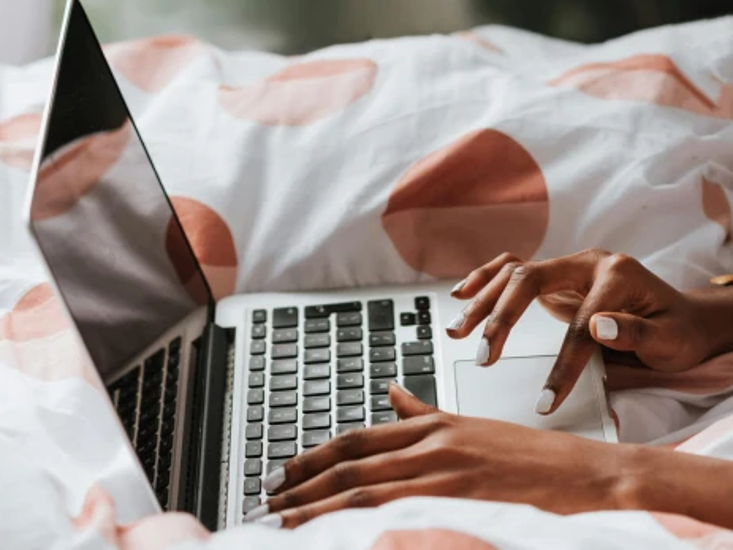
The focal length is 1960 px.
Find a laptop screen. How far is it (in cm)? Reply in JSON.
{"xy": [106, 213], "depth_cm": 106.7}
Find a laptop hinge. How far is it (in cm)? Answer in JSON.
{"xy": [209, 423], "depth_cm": 111.3}
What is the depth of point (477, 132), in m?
1.30
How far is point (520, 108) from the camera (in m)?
1.32
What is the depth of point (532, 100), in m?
1.33
